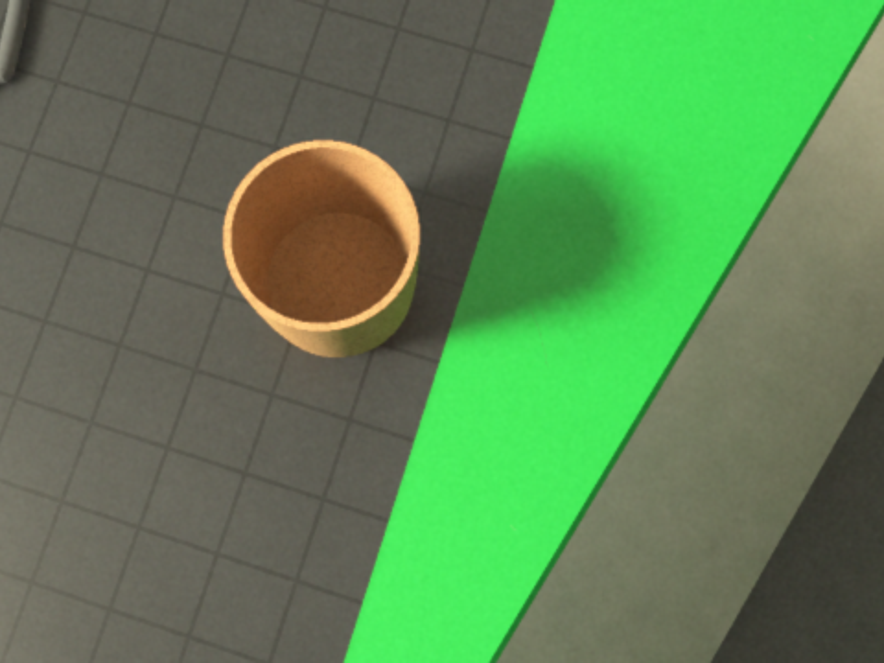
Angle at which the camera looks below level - 80°
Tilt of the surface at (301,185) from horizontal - 89°
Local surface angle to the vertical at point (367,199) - 2°
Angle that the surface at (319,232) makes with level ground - 0°
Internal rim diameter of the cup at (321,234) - 4.2 cm
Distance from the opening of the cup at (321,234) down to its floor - 4.9 cm
